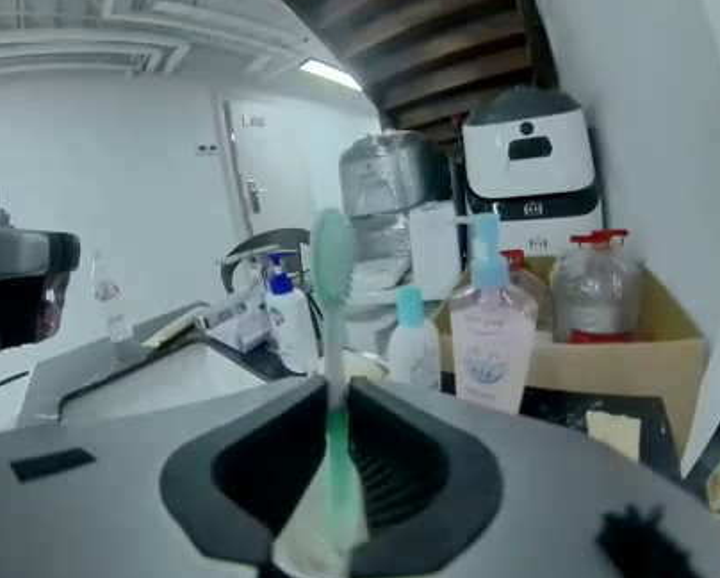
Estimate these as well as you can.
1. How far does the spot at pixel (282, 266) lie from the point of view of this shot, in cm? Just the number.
34.3
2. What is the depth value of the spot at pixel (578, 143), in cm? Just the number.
74.3
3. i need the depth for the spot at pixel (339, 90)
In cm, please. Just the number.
321.5
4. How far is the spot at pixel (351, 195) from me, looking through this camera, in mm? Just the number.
1407
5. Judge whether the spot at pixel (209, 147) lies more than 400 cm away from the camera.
nope
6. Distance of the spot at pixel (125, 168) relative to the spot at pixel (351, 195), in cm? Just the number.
177.6
